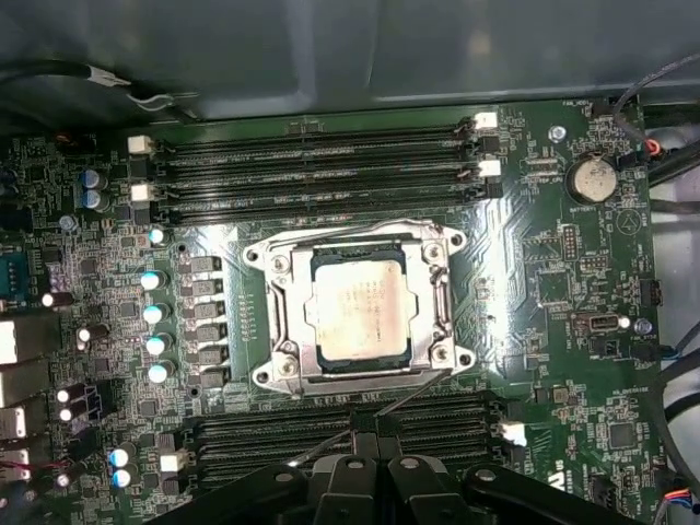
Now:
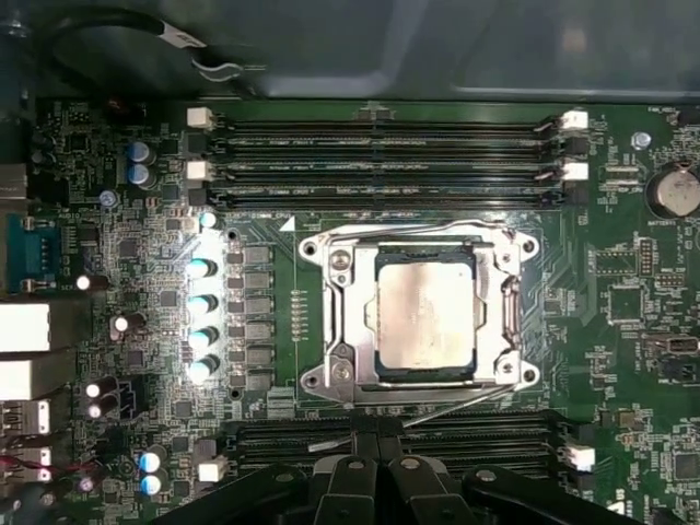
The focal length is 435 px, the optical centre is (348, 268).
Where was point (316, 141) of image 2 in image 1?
[252, 157]
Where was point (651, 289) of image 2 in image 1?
[576, 272]
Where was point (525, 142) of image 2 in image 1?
[446, 143]
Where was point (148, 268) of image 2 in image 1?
[108, 283]
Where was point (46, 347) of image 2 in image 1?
[14, 359]
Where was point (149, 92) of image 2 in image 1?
[96, 124]
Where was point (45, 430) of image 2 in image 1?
[22, 434]
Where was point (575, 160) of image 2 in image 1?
[494, 156]
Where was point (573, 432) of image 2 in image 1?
[503, 409]
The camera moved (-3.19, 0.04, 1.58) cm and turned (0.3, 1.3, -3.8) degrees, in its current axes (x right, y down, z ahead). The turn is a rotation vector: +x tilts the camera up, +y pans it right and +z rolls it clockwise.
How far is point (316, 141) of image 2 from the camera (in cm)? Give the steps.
Match in image 1: (252, 157)
Lens distortion: small
Without the rotation = (252, 157) rotated by (-0.3, -1.3, 3.8) degrees = (249, 152)
Parallax in x = 249 - 316 = -67 px
Pixels from centre = 249 - 348 = -99 px
Depth = (focal length * move right - pixels from centre * move ahead) / parallax = (435 * (-3.19) - (-99) * 1.58) / (-67) = (-1387.65 - (-156.42)) / (-67) = -1231.23 / (-67) = 18.4 cm
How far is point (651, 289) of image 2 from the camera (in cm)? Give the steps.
Match in image 1: (576, 272)
Lens distortion: small
Without the rotation = (576, 272) rotated by (-0.3, -1.3, 3.8) degrees = (563, 289)
Parallax in x = 563 - 651 = -88 px
Pixels from centre = 563 - 348 = 215 px
Depth = (focal length * move right - pixels from centre * move ahead) / parallax = (435 * (-3.19) - 215 * 1.58) / (-88) = (-1387.65 - 339.7) / (-88) = -1727.35 / (-88) = 19.6 cm
